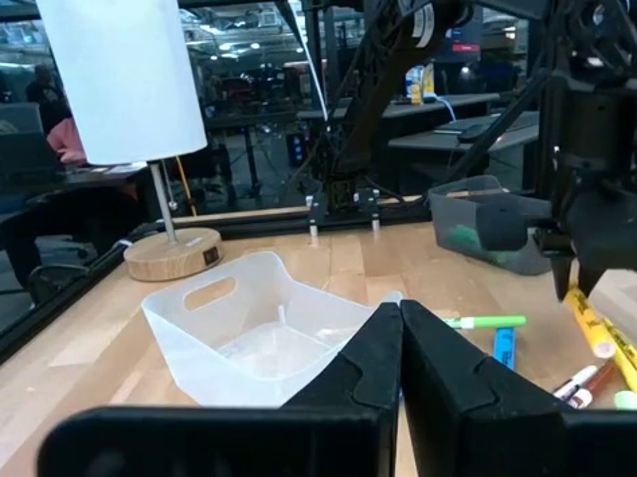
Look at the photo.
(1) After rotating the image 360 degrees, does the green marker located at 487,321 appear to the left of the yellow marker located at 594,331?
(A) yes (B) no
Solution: (A)
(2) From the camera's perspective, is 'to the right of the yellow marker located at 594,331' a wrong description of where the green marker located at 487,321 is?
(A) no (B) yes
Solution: (B)
